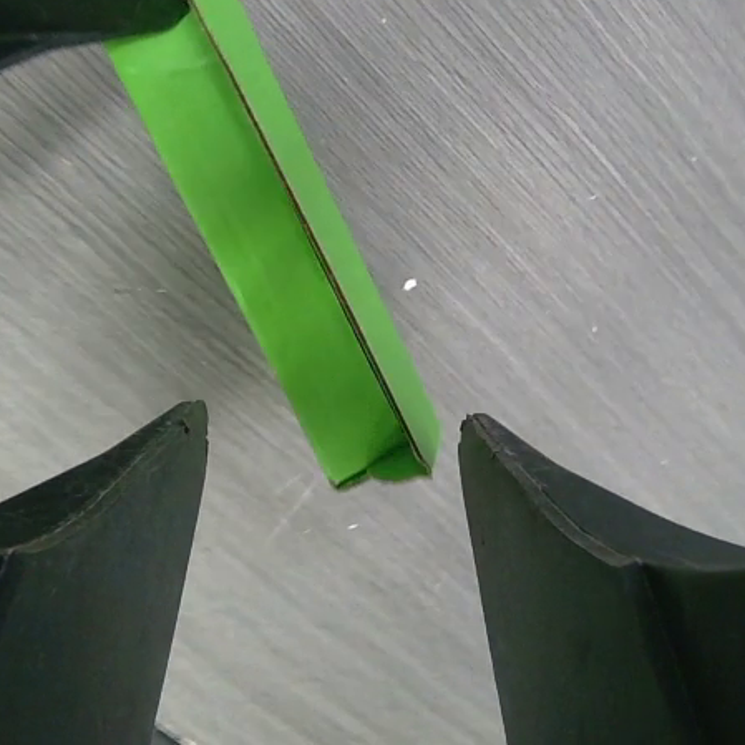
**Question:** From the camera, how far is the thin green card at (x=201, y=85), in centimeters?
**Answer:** 14.6 centimeters.

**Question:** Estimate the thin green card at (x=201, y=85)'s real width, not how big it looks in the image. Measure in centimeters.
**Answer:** 3.2 centimeters.

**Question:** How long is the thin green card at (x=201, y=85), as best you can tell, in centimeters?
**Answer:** 11.7 centimeters.

